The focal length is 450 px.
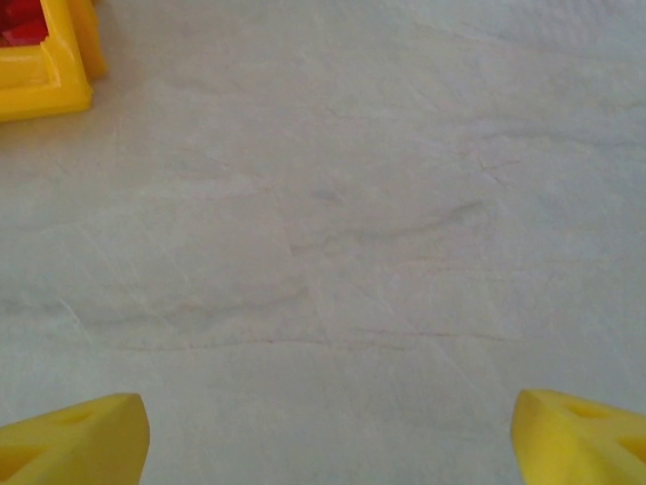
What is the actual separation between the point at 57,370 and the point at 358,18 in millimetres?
278

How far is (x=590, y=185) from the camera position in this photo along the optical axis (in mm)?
226

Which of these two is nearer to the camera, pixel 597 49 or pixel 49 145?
pixel 49 145

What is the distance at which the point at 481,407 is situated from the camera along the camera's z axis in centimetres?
16.3

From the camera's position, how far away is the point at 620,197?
222 millimetres

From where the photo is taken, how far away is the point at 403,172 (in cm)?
22.9

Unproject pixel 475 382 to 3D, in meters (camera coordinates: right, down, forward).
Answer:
(0.057, 0.053, 0.168)

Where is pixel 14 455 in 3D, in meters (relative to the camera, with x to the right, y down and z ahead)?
(-0.049, 0.034, 0.070)

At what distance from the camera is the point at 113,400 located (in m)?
0.084

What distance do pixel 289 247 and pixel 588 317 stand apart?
129 millimetres

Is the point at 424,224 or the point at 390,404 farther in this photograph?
the point at 424,224

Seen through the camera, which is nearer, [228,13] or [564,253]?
[564,253]

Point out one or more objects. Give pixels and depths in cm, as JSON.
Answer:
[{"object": "orange bin", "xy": [21, 96], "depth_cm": 21.2}]

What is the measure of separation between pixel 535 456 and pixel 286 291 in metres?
0.120

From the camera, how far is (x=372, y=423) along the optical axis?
159mm

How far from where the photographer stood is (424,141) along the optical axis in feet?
0.793

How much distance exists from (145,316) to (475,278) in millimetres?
139

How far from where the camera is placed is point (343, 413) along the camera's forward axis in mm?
161
